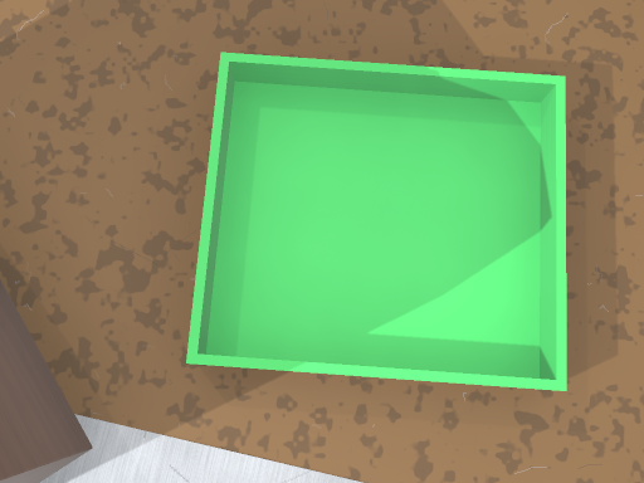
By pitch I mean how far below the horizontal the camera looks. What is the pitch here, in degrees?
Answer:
79°
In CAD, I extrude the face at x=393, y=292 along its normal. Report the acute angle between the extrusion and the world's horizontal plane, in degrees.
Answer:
90°
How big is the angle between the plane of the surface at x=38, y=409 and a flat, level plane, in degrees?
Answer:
90°
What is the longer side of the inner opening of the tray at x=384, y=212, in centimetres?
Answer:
13.3cm
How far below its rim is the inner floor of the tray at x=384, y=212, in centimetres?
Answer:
1.8cm
